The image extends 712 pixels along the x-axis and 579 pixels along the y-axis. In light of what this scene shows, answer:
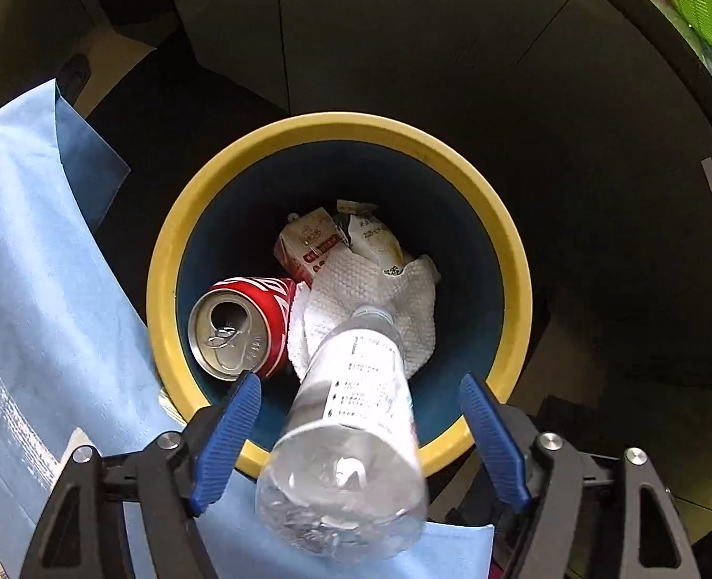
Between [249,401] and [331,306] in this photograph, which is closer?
[249,401]

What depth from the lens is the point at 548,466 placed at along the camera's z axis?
0.060m

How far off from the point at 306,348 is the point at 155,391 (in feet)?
0.332

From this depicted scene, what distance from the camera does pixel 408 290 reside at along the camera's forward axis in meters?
0.240

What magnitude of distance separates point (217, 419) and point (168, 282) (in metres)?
0.116

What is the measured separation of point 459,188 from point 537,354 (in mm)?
875

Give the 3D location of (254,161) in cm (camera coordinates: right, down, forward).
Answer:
(-6.3, -8.0, 18.5)

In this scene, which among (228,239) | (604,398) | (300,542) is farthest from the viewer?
(604,398)

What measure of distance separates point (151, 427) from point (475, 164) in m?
0.604

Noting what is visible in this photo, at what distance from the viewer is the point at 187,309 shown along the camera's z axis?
0.178 m

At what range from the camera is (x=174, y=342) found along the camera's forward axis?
16.2cm

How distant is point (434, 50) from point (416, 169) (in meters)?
0.308

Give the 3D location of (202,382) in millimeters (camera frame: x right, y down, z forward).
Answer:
(-90, 54, 170)

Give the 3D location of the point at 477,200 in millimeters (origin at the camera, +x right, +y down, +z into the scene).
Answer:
(77, -57, 192)

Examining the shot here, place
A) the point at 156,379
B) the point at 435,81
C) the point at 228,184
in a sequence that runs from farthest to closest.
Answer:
the point at 435,81, the point at 228,184, the point at 156,379

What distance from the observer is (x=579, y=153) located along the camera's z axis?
0.348 m

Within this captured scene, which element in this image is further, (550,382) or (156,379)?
(550,382)

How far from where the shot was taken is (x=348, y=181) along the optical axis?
232 millimetres

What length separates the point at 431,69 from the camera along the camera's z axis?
398mm

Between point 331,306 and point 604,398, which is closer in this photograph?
point 331,306

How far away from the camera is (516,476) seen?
0.062 meters

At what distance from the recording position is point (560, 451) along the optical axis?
0.203 ft

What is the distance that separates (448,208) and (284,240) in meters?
0.131
